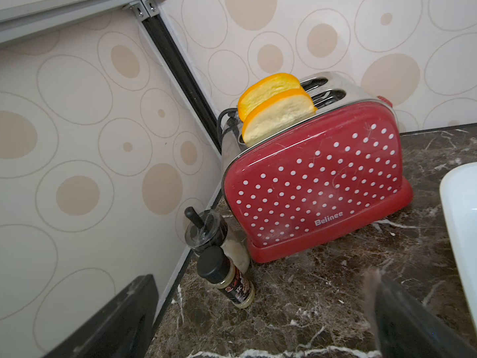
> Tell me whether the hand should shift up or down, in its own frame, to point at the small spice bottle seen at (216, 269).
Move down.
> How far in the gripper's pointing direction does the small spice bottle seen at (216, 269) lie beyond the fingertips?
About 13.0 centimetres along the axis.
